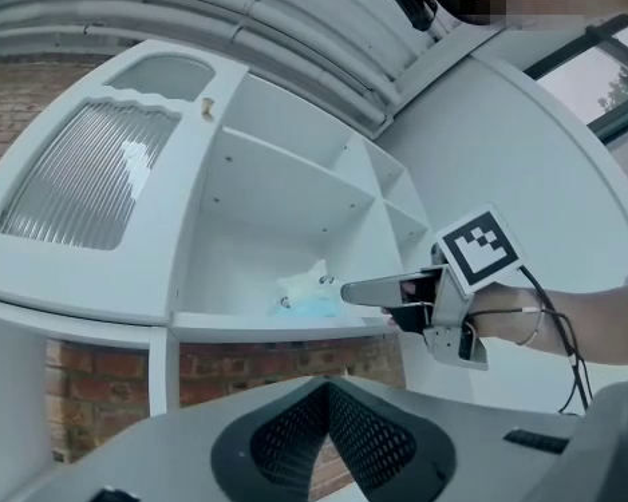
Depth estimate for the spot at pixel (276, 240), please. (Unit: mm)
572 mm
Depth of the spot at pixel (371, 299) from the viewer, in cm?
21.9 cm
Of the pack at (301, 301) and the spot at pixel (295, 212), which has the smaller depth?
the pack at (301, 301)
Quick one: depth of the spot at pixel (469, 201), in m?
0.786 m
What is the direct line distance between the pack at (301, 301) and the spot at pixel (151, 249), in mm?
207 mm
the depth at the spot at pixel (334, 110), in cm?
111.8 cm
